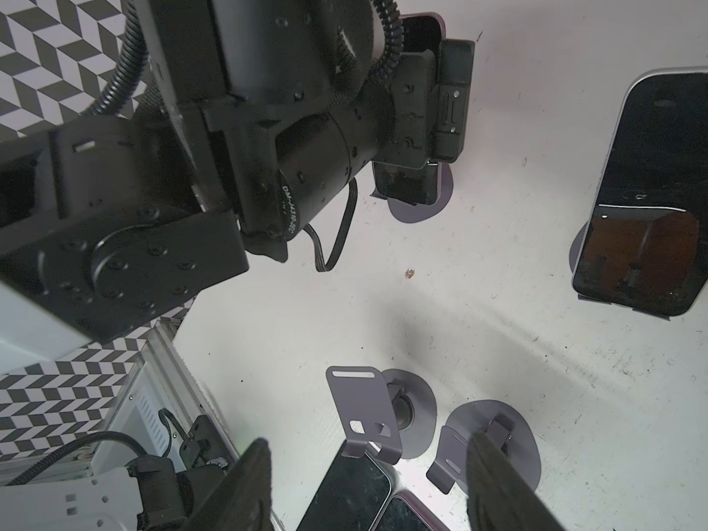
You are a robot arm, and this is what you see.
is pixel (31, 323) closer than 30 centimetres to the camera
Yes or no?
yes

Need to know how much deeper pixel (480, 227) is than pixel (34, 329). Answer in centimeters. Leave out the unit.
23.2

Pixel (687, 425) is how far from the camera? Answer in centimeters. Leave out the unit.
24.6

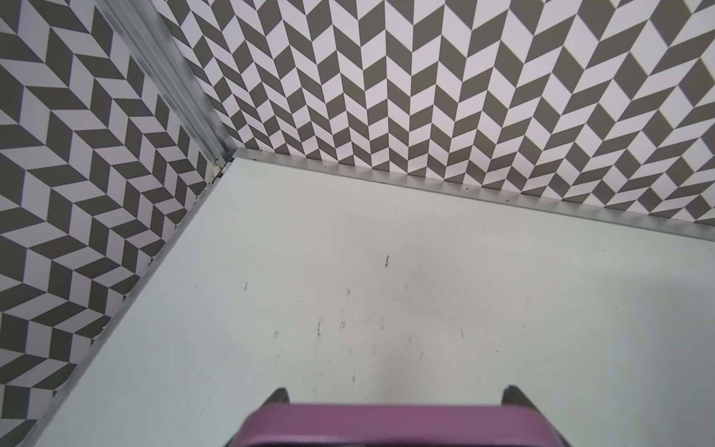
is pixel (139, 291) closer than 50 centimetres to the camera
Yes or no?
yes

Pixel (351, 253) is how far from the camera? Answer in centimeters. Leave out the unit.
30.8

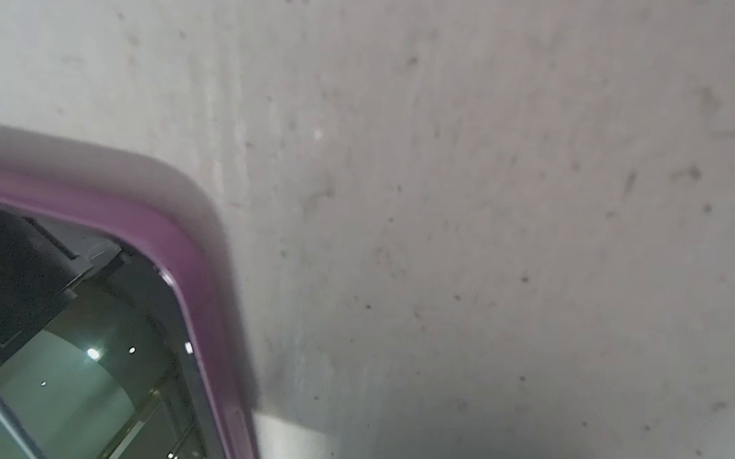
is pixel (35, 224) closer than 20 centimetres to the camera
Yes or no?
yes

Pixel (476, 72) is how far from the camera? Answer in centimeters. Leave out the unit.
5.6

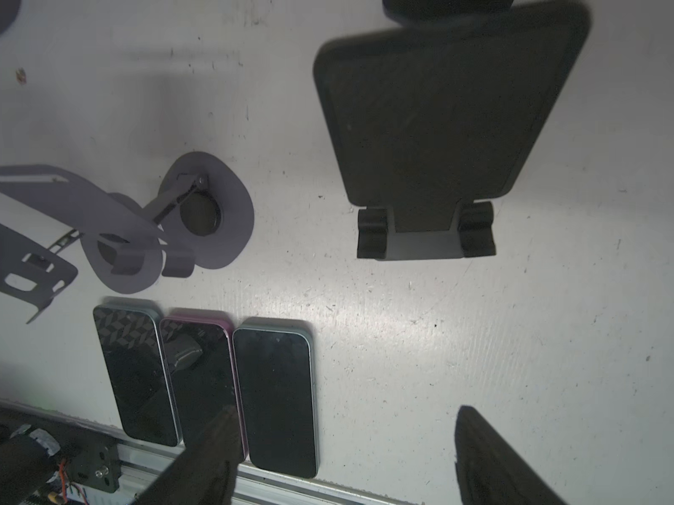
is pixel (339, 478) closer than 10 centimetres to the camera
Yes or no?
no

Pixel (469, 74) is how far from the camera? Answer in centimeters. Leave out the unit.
7.7

